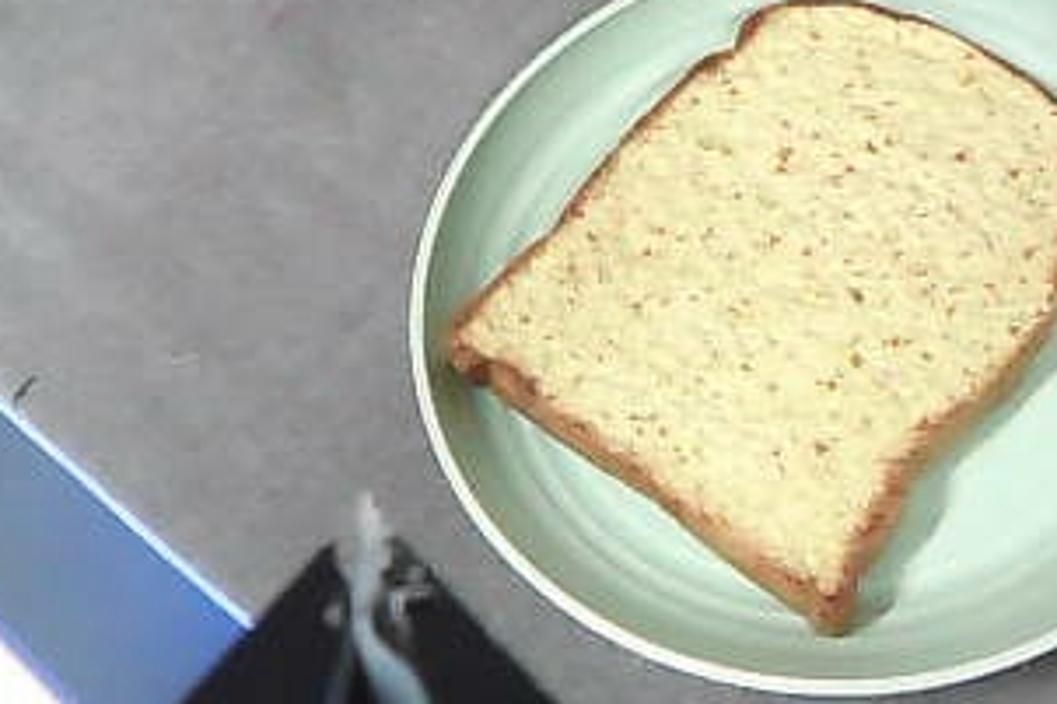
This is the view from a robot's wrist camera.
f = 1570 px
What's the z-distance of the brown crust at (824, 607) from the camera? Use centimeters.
The brown crust at (824, 607) sits about 34.7 cm away.

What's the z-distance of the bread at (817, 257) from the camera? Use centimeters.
The bread at (817, 257) sits about 38.0 cm away.

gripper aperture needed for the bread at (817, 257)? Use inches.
Just about 4.3 in.

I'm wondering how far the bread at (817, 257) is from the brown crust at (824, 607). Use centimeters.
Looks like 8.5 cm.

